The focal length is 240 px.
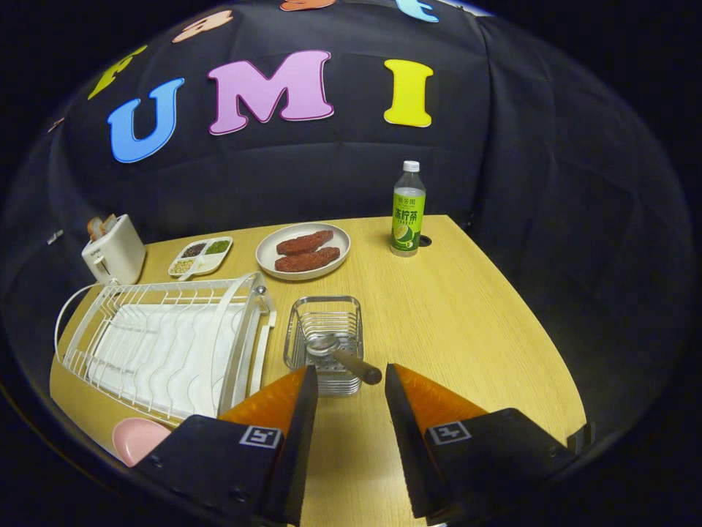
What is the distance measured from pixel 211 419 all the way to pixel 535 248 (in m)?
0.847

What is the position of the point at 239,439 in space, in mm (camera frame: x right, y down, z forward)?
(-39, 69, 54)

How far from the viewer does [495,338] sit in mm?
298

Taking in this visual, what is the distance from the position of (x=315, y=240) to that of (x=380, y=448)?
0.465 m

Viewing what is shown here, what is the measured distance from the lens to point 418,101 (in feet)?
1.733

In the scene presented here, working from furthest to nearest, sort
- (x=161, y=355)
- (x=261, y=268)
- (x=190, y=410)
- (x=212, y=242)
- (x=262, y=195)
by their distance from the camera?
1. (x=262, y=195)
2. (x=212, y=242)
3. (x=261, y=268)
4. (x=161, y=355)
5. (x=190, y=410)

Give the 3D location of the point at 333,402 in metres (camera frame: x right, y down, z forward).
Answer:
(-0.020, 0.185, 0.235)

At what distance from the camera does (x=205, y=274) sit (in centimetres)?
46.0

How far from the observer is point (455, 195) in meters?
0.751

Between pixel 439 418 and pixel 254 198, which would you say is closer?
pixel 439 418

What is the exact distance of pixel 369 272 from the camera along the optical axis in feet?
1.483

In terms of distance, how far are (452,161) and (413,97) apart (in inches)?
10.68

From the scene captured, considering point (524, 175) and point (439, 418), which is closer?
point (439, 418)

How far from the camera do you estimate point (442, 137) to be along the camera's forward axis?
61.3 cm

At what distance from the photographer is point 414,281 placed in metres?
0.424

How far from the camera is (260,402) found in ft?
0.297

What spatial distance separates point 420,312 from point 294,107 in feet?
2.094

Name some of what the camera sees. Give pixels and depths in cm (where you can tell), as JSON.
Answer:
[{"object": "wooden counter", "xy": [463, 323], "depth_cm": 33.1}, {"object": "wire basket", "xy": [342, 388]}]
